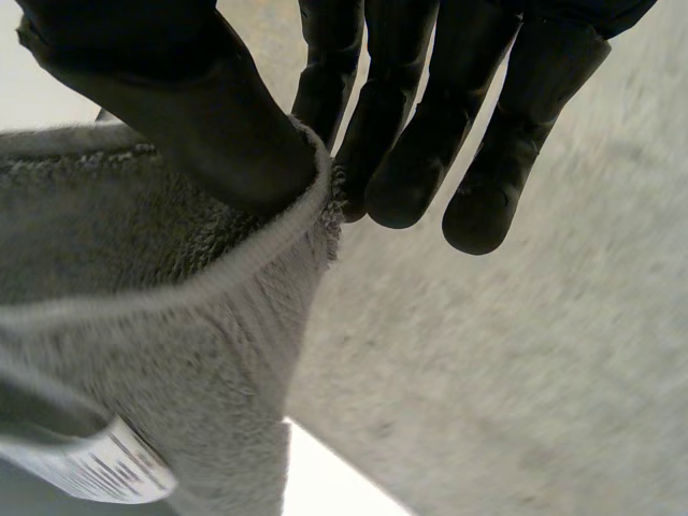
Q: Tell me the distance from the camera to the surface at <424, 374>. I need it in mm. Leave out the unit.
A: 601
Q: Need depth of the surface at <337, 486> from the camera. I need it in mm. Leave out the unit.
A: 547
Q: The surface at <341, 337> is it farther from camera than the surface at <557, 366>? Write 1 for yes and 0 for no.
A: 1
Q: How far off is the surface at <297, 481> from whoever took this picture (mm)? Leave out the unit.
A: 512
